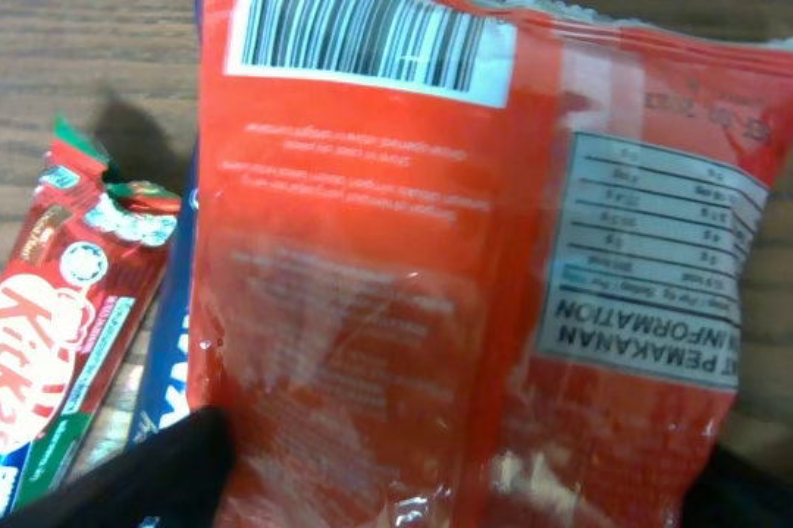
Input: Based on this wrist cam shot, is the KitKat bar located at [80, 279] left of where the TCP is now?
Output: yes
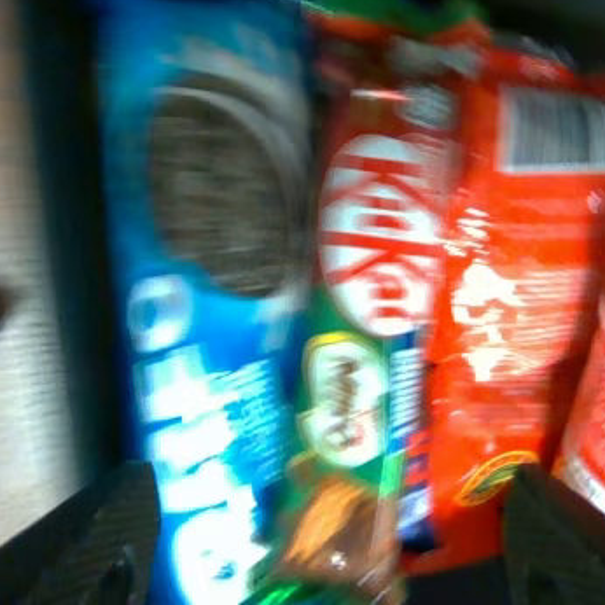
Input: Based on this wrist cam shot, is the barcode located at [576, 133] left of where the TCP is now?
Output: no
